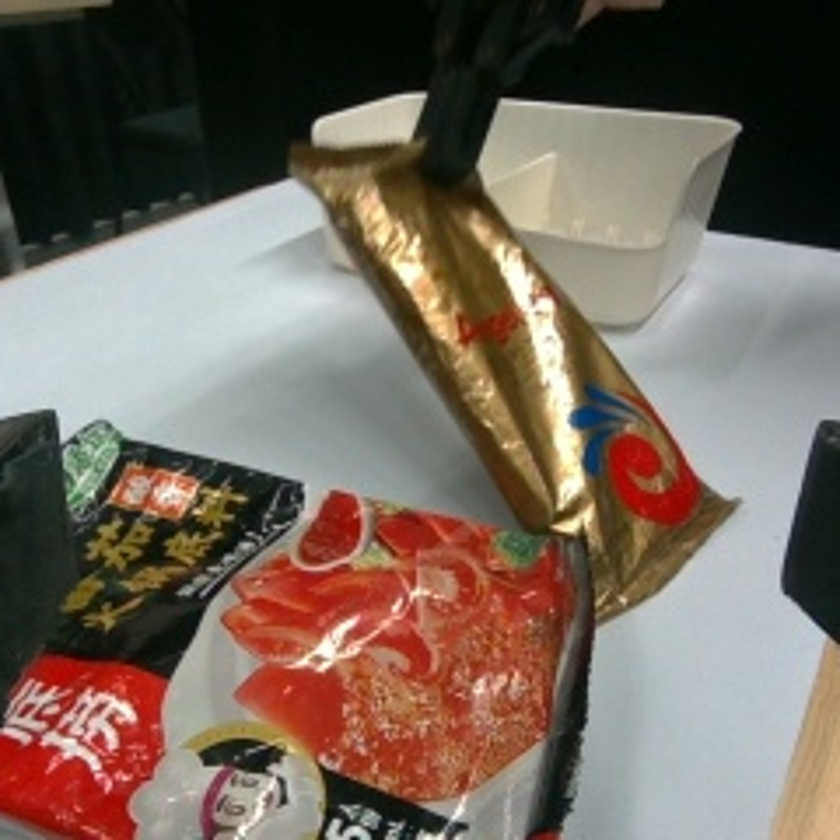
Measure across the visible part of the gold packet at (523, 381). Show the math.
Real size ≈ 19.8 cm
Edges: (335, 147), (675, 570)
Size in the image = √((675 - 335)² + (570 - 147)²) = 543 px
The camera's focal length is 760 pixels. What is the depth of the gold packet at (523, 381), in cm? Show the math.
Depth = focal length × real size / size in the image = 760 × 19.8 / 543 = 27.7 cm
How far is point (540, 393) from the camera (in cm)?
27.1
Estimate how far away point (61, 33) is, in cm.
223.7
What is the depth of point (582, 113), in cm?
49.8
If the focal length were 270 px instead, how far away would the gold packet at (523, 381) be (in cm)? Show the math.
Depth = focal length × real size / size in the image = 270 × 19.8 / 543 = 9.8 cm
